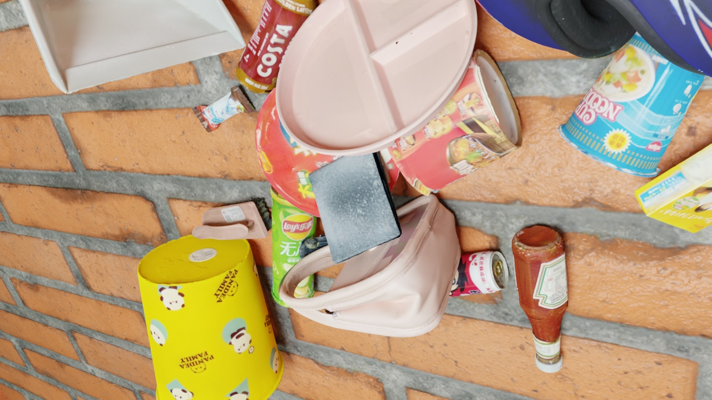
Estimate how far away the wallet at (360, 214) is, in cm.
60.0
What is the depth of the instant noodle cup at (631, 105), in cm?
46.4
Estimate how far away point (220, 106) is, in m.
0.75
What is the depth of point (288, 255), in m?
0.76
